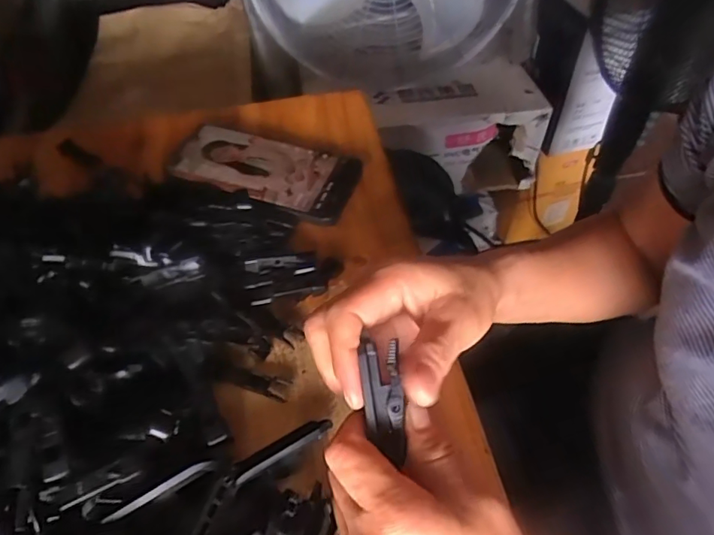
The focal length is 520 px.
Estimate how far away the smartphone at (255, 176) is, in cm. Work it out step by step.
Edge pixels: (178, 149), (352, 194)
Actual span across the view ≈ 15.7 cm
Span in pixels = sqrt((352 - 178)^2 + (194 - 149)^2) = 180 px
Distance from the camera = focal length * actual span / span in pixels = 520 * 15.7 / 180 = 45.4 cm
